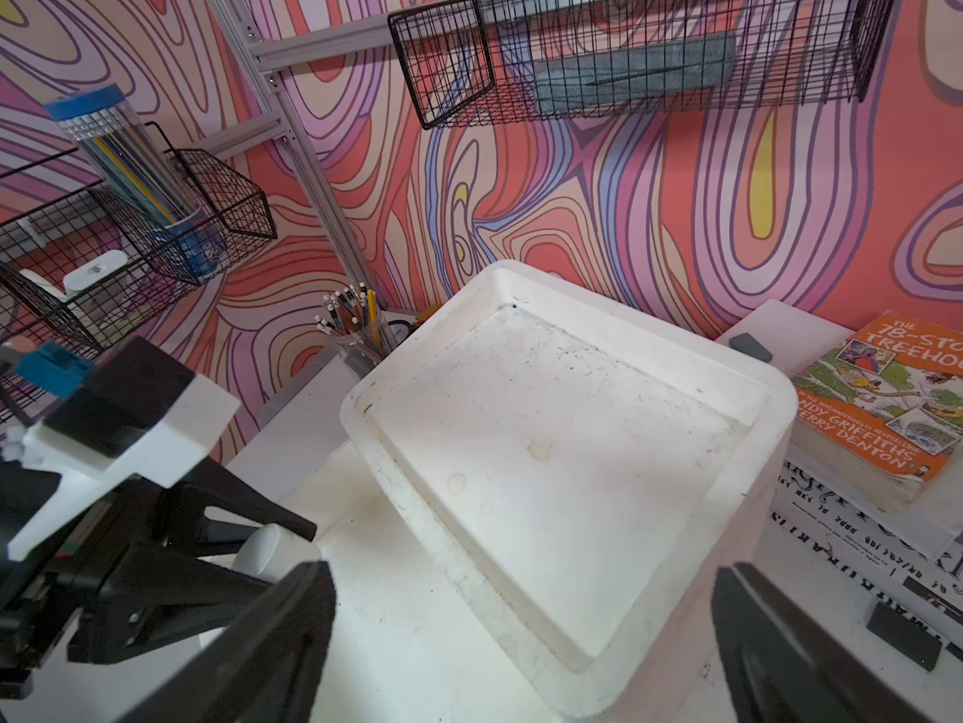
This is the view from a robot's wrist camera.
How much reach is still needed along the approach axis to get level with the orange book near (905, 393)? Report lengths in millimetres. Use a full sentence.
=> The orange book near (905, 393) lies ahead of the gripper tips, along the gripper axis, by 267 mm.
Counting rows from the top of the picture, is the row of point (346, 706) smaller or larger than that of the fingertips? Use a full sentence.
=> The row number is larger for point (346, 706).
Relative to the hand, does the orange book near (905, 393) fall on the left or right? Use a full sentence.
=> Compared with the jaws, the orange book near (905, 393) is off to the right.
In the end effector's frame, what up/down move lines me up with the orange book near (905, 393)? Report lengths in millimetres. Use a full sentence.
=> In the end effector's frame, the vertical correction needed to align with the orange book near (905, 393) is 116 mm down.
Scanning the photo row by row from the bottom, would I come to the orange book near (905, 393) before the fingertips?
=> No.
